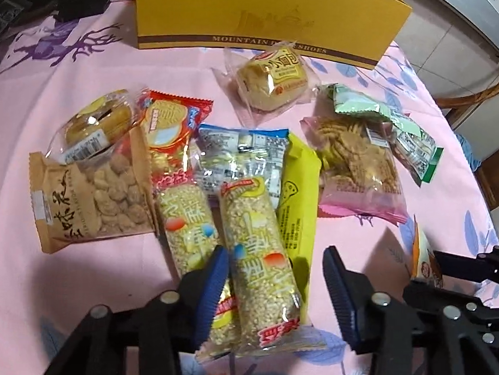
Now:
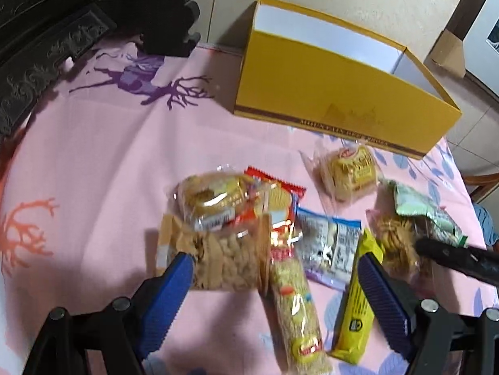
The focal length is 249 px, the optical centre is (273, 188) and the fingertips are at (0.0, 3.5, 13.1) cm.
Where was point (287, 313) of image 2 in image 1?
[180, 255]
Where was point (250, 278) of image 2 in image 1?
[135, 214]
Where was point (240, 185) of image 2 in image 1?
[114, 104]
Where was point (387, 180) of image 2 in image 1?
[326, 85]
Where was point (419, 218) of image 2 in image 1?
[371, 119]
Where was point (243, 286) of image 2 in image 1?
[130, 227]
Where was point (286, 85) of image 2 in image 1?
[184, 0]
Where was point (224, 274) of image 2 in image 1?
[101, 213]
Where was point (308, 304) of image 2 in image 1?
[209, 240]
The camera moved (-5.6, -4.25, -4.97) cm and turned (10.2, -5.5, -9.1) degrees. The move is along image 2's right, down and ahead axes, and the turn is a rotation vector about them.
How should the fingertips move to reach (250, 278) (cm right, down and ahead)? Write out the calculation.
In image 1: (135, 214)
Lens distortion: too large to triangulate
Estimated depth ≈ 18.7 cm
Right of the camera ≈ -1.9 cm
Down from the camera ≈ 7.1 cm
From the fingertips = (right, down, depth) − fingertips = (-1.9, 7.1, 18.7) − (0.0, 3.5, 13.1) = (-1.9, 3.6, 5.6) cm
If I closed now, would that point be between the fingertips? no
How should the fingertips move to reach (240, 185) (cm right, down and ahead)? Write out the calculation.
In image 1: (114, 104)
Lens distortion: too large to triangulate
Estimated depth ≈ 18.9 cm
Right of the camera = (x − centre x) × depth ÷ focal length = (240 − 273) × 18.9 ÷ 249 = -2.5 cm
Down from the camera = (y − centre y) × depth ÷ focal length = (185 − 188) × 18.9 ÷ 249 = -0.2 cm
From the fingertips = (right, down, depth) − fingertips = (-2.5, -0.2, 18.9) − (0.0, 3.5, 13.1) = (-2.5, -3.7, 5.8) cm
If I closed now, would that point be between the fingertips? no
